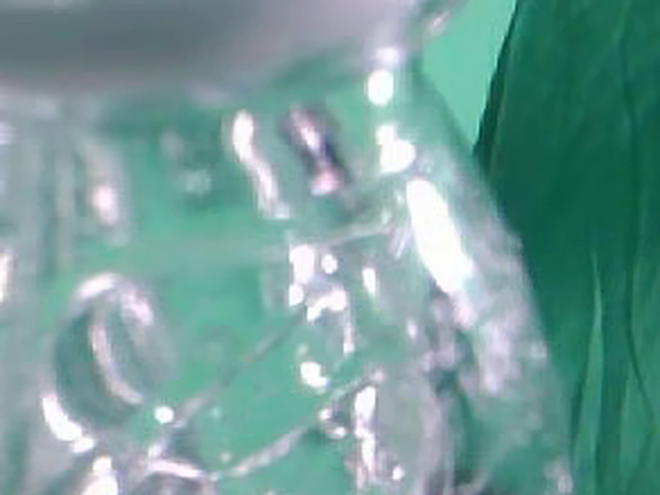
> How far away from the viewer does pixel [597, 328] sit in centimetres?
39 centimetres
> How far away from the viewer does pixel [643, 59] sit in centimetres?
42 centimetres
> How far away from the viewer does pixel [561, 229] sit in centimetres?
41 centimetres
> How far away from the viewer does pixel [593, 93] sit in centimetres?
43 centimetres
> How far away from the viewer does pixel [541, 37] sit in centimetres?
44 centimetres
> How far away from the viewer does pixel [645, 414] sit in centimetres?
38 centimetres
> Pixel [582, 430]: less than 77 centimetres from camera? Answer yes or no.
yes
